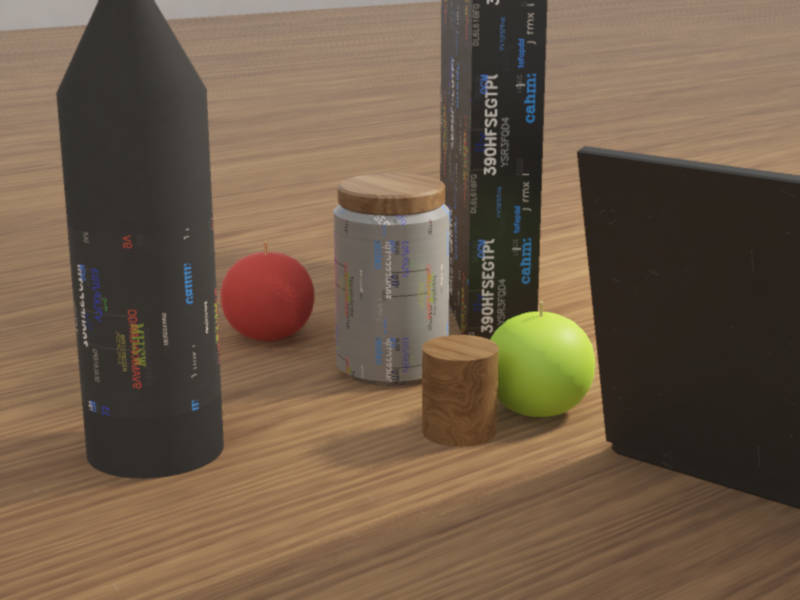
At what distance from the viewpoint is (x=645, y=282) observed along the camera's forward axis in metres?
0.74

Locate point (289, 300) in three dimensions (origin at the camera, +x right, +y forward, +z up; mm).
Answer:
(-86, 1005, 0)

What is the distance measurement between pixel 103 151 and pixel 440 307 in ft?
0.98

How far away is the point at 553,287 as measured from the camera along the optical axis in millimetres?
1176

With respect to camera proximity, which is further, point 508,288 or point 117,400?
point 508,288

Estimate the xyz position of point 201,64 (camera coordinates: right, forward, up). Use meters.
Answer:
(-0.421, 2.726, 0.499)

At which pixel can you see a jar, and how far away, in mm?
[389, 275], 910 mm

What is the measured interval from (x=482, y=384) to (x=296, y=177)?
85.4cm

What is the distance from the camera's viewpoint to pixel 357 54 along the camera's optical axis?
2886 millimetres

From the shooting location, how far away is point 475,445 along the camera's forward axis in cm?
84.0

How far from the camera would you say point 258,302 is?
3.279ft

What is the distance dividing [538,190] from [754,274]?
31.1 centimetres

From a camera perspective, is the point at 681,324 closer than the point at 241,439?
Yes

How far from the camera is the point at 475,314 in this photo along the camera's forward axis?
1.01 metres

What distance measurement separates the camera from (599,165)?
0.73 m

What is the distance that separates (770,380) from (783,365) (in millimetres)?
14

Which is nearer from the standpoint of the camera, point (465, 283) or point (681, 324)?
point (681, 324)

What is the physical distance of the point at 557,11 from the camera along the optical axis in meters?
3.92
